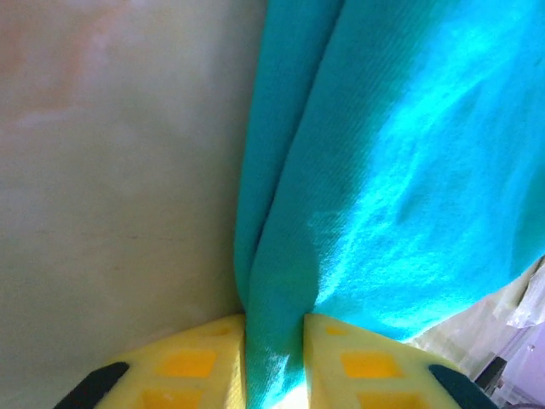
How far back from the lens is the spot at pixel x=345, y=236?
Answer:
8.6 cm.
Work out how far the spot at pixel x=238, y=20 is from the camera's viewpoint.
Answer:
6.1 cm.
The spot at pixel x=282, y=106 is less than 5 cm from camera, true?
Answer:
Nope.
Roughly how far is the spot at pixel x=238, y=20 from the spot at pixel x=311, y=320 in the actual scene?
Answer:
6.9 cm.
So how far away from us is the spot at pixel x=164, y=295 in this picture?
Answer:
7.3 cm.
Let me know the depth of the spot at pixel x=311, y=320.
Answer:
8.4 cm.
